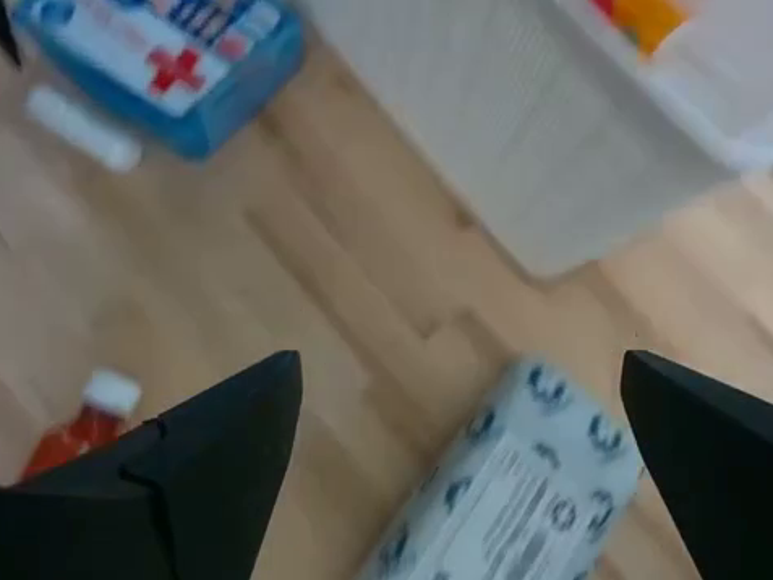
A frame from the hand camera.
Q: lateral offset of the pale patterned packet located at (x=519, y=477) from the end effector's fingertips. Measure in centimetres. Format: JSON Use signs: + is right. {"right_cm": 4.5}
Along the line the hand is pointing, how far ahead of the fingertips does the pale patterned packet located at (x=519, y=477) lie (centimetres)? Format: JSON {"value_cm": 15.7}
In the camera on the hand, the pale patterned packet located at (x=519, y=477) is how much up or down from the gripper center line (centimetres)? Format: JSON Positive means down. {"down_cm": 15.6}
